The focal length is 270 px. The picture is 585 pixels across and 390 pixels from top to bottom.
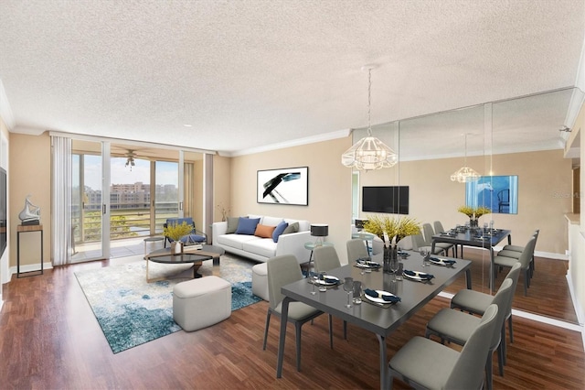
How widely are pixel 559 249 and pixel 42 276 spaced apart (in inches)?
300

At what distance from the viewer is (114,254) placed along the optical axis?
6.15 m

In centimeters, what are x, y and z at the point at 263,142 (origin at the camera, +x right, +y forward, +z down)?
(-66, 624, -121)

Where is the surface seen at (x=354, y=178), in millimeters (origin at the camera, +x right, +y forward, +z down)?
(1131, 4980, -310)

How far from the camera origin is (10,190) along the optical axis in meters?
4.77

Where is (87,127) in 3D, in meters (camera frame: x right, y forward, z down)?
(-3.65, 4.83, -1.19)

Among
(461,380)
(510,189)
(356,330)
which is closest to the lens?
(461,380)

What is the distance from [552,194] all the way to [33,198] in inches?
315

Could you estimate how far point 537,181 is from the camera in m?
3.24

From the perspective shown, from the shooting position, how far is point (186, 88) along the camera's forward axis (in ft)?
9.96

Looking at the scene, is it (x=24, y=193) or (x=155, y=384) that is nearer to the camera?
(x=155, y=384)

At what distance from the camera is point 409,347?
1713mm

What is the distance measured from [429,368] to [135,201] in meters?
7.26

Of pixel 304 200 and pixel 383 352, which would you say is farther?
pixel 304 200

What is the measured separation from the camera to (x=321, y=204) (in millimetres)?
5520

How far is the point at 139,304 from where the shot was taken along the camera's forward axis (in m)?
3.43

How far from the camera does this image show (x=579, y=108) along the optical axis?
2916 mm

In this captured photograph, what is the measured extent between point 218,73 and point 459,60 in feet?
7.20

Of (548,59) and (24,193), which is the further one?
(24,193)

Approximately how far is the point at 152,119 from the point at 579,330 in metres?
6.03

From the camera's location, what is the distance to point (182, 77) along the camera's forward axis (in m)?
2.74

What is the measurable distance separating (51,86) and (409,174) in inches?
187

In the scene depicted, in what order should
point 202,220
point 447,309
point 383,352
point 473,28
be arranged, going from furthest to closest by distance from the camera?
point 202,220, point 447,309, point 473,28, point 383,352
